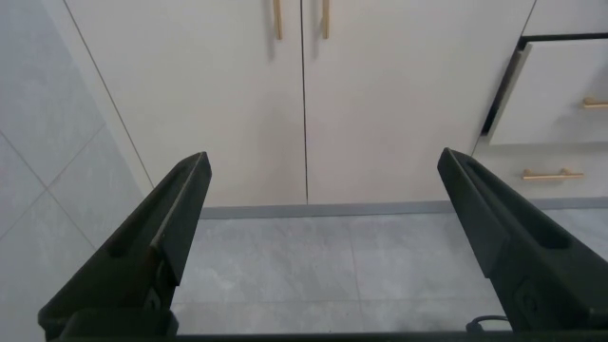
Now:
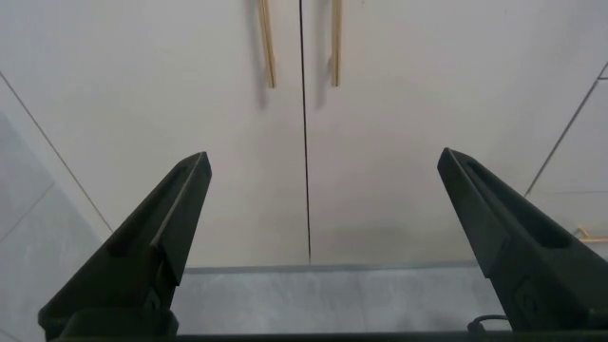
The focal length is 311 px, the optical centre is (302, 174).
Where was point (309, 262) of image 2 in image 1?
[306, 202]
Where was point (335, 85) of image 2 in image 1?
[326, 37]
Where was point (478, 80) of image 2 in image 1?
[431, 36]
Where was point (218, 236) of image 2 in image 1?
[232, 173]
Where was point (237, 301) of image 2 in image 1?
[245, 239]
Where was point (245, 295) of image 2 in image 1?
[251, 235]
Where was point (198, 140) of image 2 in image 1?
[221, 83]
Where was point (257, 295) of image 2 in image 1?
[262, 235]
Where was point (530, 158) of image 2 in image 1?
[478, 104]
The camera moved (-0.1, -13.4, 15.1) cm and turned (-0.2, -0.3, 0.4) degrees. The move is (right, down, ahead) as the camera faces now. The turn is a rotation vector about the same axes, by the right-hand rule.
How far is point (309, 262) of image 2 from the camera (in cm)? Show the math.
Same point in image 1: (306, 202)
Lens distortion: small
With the camera's turn undone = (306, 202) rotated by (0.2, 0.3, -0.4) degrees = (308, 201)
Shift in y = 201 - 262 = -61 px
Pixels from centre = 201 - 174 = 27 px
Depth = (focal length * move down - pixels from centre * move ahead) / shift = (311 * (-13.4) - 27 * 15.1) / (-61) = (-4167.4 - 407.7) / (-61) = -4575.1 / (-61) = 75.0 cm
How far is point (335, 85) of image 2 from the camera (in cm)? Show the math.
Same point in image 1: (326, 37)
Lens distortion: small
With the camera's turn undone = (326, 37) rotated by (0.2, 0.3, -0.4) degrees = (327, 35)
Shift in y = 35 - 85 = -50 px
Pixels from centre = 35 - 174 = -139 px
Depth = (focal length * move down - pixels from centre * move ahead) / shift = (311 * (-13.4) - (-139) * 15.1) / (-50) = (-4167.4 - (-2098.9)) / (-50) = -2068.5 / (-50) = 41.4 cm
